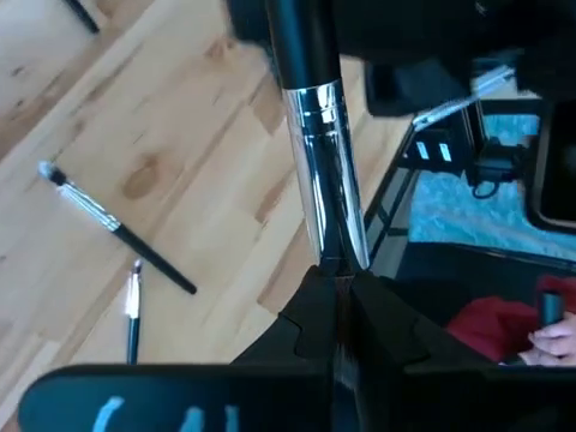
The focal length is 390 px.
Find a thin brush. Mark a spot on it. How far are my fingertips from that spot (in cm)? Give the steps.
Where the fingertips would meet: at (344, 287), depth ≈ 11.0 cm
Thin brush: at (51, 173), depth ≈ 20.9 cm
Forward = object depth − fingertip depth = 20.9 − 11.0 = 9.9 cm
Right of the fingertips ≈ -15.0 cm
Down from the fingertips ≈ -4.4 cm
Straight-line distance = √(forward² + right² + down²) = √(9.9² + (-15.0)² + (-4.4)²) = 18.5 cm
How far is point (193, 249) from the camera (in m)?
0.294
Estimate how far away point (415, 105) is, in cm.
13.3
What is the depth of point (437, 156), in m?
0.717
